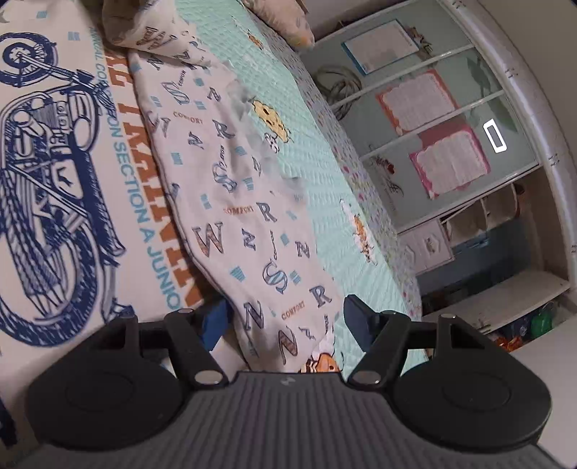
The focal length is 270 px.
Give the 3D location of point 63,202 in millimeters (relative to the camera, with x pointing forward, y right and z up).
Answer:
(95, -109, 16)

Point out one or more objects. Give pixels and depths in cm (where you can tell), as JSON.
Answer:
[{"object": "bed", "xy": [324, 188]}, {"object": "shirt", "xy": [90, 201], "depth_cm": 10.9}]

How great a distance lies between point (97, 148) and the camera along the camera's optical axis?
0.397ft

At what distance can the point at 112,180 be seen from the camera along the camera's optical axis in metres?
0.12

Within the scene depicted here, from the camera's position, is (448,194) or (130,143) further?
(448,194)

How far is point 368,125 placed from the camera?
220.7cm

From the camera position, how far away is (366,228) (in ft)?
2.25

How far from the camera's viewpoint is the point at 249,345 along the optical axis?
164 millimetres

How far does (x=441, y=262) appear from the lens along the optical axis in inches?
83.68

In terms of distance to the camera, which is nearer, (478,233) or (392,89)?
(392,89)

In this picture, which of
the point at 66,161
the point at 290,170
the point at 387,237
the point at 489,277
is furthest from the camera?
the point at 489,277

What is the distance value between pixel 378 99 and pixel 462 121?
800mm

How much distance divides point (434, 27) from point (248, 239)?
288.6 centimetres

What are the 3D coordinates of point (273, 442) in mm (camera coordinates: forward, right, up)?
(39, -3, -38)

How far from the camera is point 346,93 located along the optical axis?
220.8 centimetres

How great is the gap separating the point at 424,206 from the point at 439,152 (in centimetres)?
49.8

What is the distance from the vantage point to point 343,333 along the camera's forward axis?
30.7 centimetres

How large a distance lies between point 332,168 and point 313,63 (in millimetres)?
2231
